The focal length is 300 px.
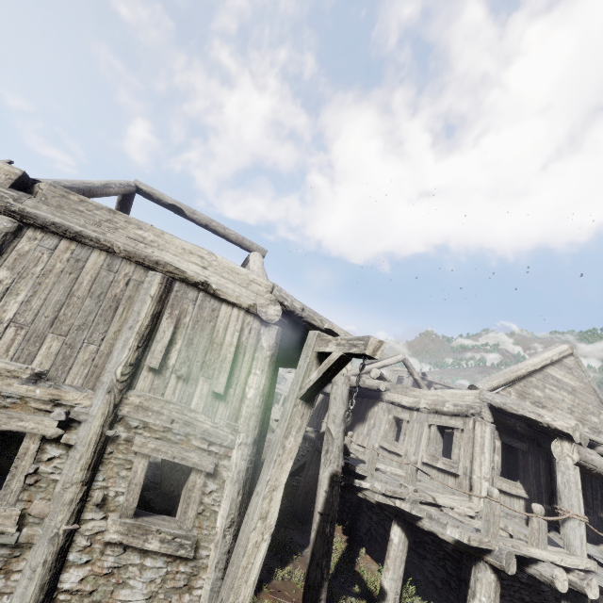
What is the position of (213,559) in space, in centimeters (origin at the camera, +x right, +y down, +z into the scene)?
(-146, 427, 499)

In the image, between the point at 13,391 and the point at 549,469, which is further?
the point at 549,469

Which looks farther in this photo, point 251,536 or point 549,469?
point 549,469

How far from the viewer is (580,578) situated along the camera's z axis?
17.5ft

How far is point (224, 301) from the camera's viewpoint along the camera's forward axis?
6.05m

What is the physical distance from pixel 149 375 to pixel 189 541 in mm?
2759

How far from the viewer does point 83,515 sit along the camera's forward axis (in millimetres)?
4406

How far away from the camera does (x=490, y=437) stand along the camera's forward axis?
829 cm

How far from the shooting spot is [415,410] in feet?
36.6

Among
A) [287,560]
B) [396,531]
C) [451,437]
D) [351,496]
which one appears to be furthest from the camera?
[451,437]

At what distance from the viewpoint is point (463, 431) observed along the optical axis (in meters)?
9.03

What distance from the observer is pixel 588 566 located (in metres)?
5.55

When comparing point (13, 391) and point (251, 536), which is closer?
point (251, 536)

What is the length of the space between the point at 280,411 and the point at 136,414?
39261 millimetres

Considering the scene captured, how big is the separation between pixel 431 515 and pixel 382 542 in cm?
502

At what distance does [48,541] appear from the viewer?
411 cm

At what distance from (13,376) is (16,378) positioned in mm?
44

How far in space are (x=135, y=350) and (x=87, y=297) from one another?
118cm

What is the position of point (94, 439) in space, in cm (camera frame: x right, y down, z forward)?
(-315, 210, 459)

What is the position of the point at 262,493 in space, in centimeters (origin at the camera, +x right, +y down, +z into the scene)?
(-46, 227, 357)

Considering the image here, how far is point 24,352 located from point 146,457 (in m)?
2.43

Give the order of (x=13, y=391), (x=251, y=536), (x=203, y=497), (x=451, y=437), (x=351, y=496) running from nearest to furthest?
(x=251, y=536) → (x=13, y=391) → (x=203, y=497) → (x=351, y=496) → (x=451, y=437)

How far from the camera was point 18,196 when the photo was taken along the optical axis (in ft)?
16.0
